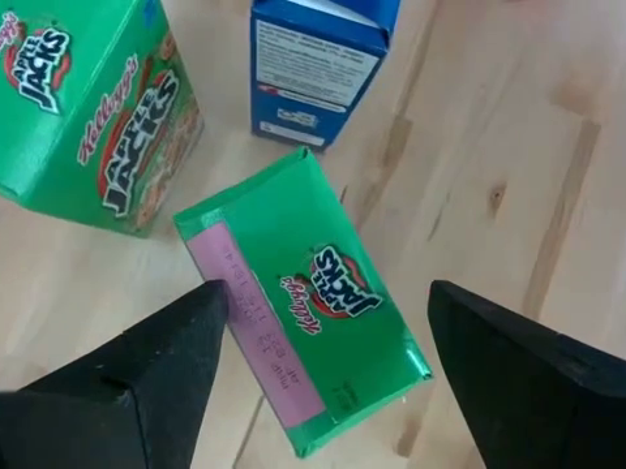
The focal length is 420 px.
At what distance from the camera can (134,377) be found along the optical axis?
0.197ft

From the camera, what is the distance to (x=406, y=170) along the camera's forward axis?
24.2 cm

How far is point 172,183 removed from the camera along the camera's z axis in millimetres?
217

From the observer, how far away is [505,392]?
77 mm

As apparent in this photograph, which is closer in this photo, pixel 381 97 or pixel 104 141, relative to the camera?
pixel 104 141

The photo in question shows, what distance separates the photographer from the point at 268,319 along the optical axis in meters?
0.11

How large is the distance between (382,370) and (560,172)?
20.8cm

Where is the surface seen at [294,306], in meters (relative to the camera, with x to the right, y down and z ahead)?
(-0.005, 0.018, 0.107)

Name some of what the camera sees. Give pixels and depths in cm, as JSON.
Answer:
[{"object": "green cereal box", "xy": [299, 300], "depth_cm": 10.8}, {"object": "blue box", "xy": [318, 59], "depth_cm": 13.3}]

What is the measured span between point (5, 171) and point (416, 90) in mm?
211

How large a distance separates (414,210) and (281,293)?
0.497 feet

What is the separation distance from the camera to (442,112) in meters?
0.25

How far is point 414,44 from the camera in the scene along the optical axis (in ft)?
0.82

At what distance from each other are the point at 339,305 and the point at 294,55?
0.264 feet

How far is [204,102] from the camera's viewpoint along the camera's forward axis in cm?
23.0

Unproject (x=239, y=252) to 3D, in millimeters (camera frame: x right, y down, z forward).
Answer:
(-19, 5, 109)

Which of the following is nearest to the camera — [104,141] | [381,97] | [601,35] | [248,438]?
[104,141]

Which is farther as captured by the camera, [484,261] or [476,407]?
[484,261]
